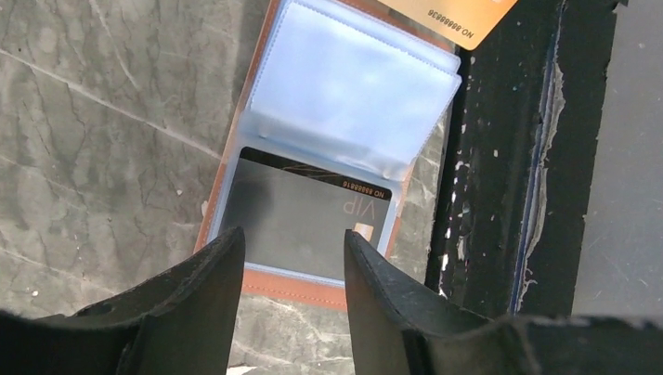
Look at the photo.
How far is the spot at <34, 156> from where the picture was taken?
0.163 m
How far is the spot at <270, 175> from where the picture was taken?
0.193 m
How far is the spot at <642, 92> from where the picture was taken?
0.303 m
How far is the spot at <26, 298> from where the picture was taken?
0.167 m
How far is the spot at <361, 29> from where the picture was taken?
0.183 m
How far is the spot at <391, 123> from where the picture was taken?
0.207 m
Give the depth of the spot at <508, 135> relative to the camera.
0.261 m
